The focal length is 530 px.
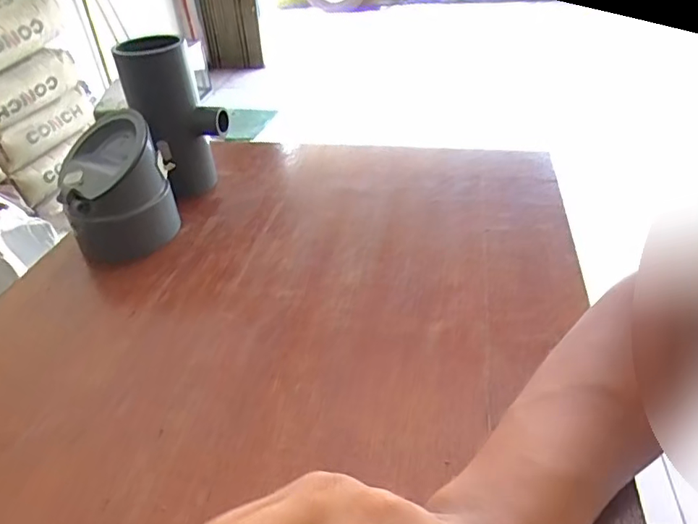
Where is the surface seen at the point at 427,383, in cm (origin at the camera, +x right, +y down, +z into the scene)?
(5.2, 8.0, 34.9)

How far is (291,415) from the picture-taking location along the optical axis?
334 mm

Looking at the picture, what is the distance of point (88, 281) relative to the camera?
46.7cm

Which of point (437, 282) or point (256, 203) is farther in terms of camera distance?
point (256, 203)

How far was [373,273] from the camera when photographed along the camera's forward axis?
0.444 metres

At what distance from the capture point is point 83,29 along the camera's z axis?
2296 mm

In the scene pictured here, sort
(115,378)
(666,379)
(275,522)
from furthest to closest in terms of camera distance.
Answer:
(115,378) > (666,379) > (275,522)

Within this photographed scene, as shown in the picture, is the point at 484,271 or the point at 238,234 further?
the point at 238,234

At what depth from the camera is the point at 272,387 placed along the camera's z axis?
35.4cm

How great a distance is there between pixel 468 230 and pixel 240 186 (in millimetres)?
255

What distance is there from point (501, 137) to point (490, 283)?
246 mm

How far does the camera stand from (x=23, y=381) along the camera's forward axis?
370mm

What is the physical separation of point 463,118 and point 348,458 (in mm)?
395

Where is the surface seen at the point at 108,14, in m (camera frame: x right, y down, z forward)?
(-1.089, -1.120, 2.392)

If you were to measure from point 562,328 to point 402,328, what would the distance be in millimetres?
117

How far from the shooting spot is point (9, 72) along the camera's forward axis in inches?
49.33

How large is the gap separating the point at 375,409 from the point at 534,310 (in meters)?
0.157

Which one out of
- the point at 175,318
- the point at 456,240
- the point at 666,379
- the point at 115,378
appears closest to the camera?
the point at 666,379

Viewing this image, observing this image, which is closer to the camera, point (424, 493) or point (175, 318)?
point (424, 493)

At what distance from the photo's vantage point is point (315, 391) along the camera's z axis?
0.349m

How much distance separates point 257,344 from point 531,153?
0.393m

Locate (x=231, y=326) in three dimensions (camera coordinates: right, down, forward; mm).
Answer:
(-90, 50, 408)

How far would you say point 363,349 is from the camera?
376mm
